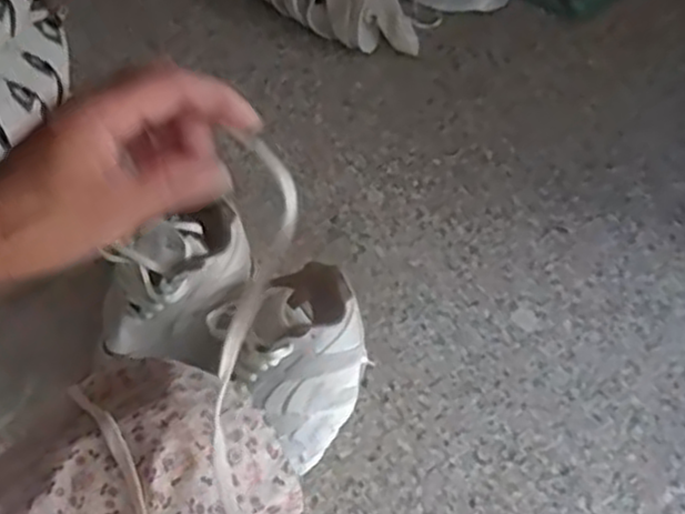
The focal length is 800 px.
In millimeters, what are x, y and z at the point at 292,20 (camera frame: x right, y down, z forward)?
(-82, -386, 1285)

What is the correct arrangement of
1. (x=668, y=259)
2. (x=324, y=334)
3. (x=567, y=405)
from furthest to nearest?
(x=668, y=259), (x=567, y=405), (x=324, y=334)

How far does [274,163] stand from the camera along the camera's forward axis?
373 mm

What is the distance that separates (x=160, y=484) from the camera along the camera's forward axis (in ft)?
1.336

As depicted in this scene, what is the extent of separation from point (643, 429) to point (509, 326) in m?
0.189

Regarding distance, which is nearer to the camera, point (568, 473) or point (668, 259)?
point (568, 473)

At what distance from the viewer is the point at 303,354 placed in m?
0.769

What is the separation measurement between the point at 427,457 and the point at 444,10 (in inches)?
30.80

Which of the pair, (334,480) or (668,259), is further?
(668,259)

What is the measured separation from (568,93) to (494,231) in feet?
1.025

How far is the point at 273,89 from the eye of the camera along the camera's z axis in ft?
3.899

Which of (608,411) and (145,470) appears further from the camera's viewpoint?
(608,411)

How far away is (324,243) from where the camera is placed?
1.047m

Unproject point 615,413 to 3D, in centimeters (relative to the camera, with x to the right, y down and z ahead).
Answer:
(31.9, 18.3, 97.2)

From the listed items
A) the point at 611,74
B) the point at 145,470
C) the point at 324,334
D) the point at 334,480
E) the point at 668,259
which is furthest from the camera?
the point at 611,74

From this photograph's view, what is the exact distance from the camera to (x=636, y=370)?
1.012 meters

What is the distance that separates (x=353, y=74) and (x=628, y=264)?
48.9cm

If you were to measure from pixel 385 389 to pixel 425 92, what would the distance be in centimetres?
50.4

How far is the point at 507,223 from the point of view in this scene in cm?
111.6

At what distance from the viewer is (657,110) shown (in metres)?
1.288

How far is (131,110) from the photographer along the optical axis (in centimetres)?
33.6

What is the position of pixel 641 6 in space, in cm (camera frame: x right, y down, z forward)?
(52.0, -44.0, 142.3)

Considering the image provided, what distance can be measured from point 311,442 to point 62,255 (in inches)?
20.71
